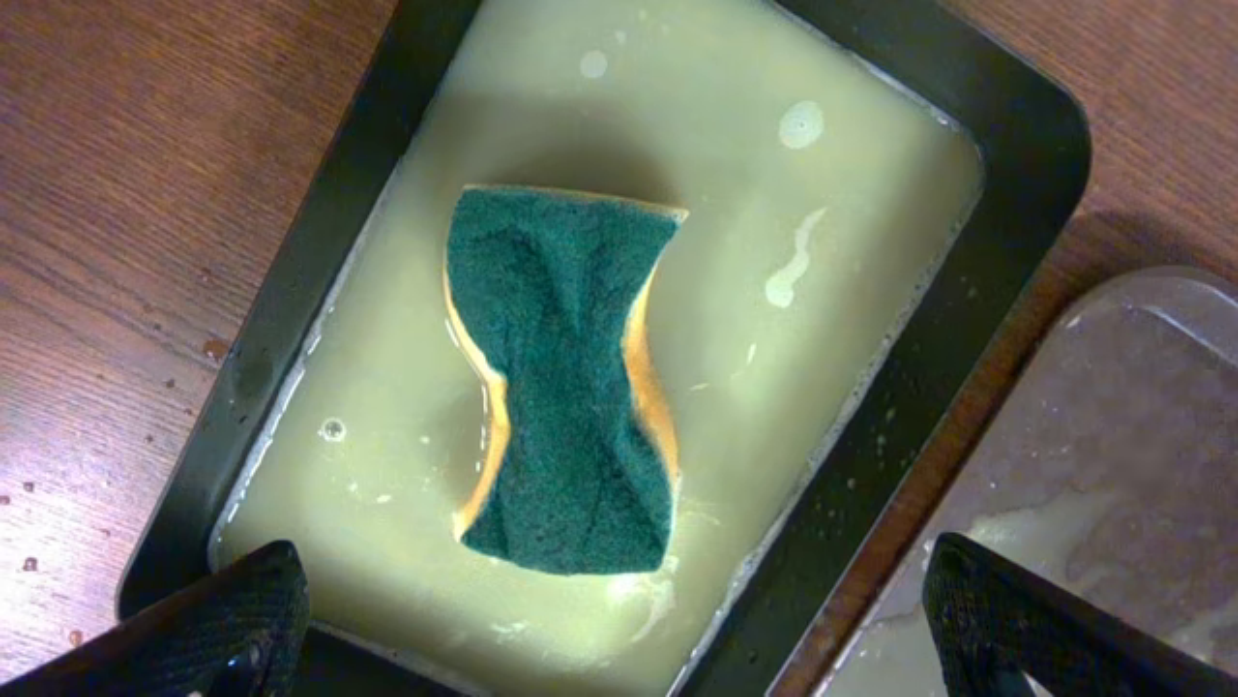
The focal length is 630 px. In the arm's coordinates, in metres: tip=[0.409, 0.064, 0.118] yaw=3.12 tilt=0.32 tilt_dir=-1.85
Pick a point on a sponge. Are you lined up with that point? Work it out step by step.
Sponge: at (565, 378)
Spot straight below the gripper: (590, 419)
Gap right in the picture ≈ -0.007 m
Gap up in the picture ≈ 0.013 m
Picture right, in the arm's axes = (cos(yaw), sin(yaw)) = (cos(3.12), sin(3.12)) = (-1.000, 0.022)
Picture up, in the arm's axes = (-sin(yaw), cos(yaw)) = (-0.022, -1.000)
Move = gap right * picture right + gap up * picture up = -0.007 * (-1.000, 0.022) + 0.013 * (-0.022, -1.000) = (0.007, -0.013) m
Goal = tip + move = (0.409, 0.064) + (0.007, -0.013) = (0.416, 0.051) m
Length of the move = sqrt(0.007^2 + (-0.013)^2) = 0.015 m
Lined up (within 0.02 m)? 0.015 < 0.02, so yes
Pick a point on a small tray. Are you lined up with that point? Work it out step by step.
Small tray: at (1016, 144)
Spot straight below the gripper: (590, 419)
Gap right in the picture ≈ 0.134 m
Gap up in the picture ≈ 0.085 m
Picture right, in the arm's axes = (cos(yaw), sin(yaw)) = (cos(3.12), sin(3.12)) = (-1.000, 0.022)
Picture up, in the arm's axes = (-sin(yaw), cos(yaw)) = (-0.022, -1.000)
Move = gap right * picture right + gap up * picture up = 0.134 * (-1.000, 0.022) + 0.085 * (-0.022, -1.000) = (-0.136, -0.082) m
Goal = tip + move = (0.409, 0.064) + (-0.136, -0.082) = (0.273, -0.018) m
Length of the move = sqrt((-0.136)^2 + (-0.082)^2) = 0.159 m
Lined up (within 0.02 m)? 0.159 >= 0.02, so no
